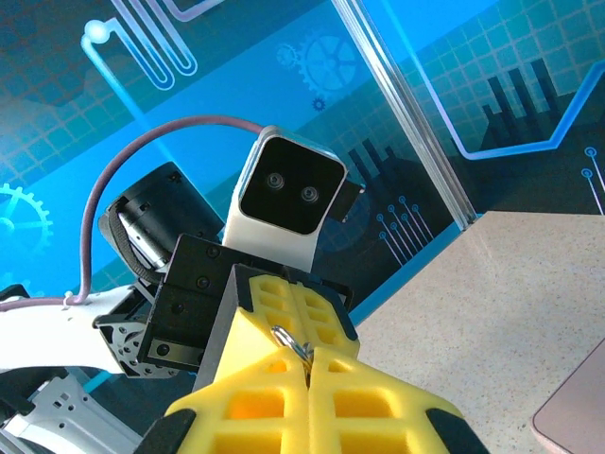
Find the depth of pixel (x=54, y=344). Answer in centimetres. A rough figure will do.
about 31 centimetres
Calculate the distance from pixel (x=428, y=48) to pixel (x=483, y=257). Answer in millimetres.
about 429 millimetres
